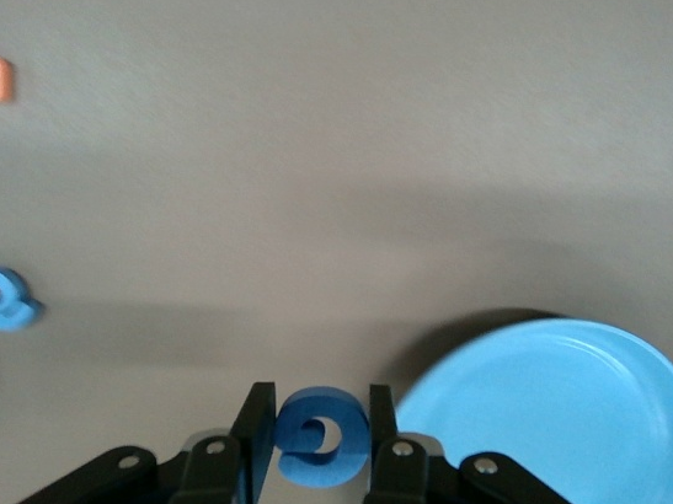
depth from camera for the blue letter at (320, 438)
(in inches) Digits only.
6.0
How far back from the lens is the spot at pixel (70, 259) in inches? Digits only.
9.8
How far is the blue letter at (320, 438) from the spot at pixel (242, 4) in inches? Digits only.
7.9
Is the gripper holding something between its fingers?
Yes, it is holding a blue, curved character-shaped piece.
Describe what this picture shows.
A black gripper holds a blue character-shaped piece above a pale surface, with a light blue round dish at the lower right and part of another blue piece and an orange object at the left edge.
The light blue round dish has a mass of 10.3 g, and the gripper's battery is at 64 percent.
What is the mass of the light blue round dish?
The light blue round dish has a mass of 10.3 g.
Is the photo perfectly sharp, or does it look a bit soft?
The photo looks a bit soft and slightly grainy.
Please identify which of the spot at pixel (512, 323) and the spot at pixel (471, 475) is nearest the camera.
spot at pixel (471, 475)
